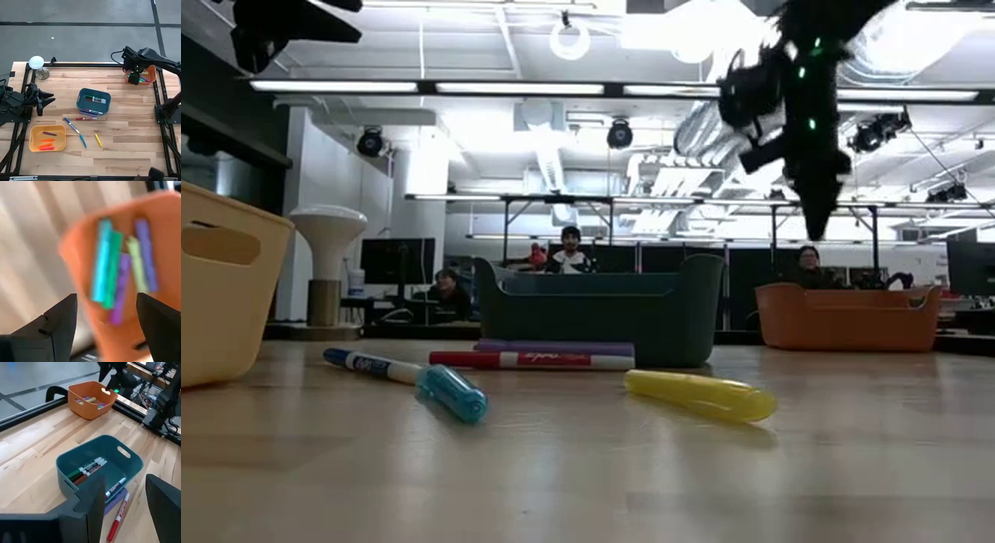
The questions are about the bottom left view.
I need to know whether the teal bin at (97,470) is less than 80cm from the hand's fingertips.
Yes
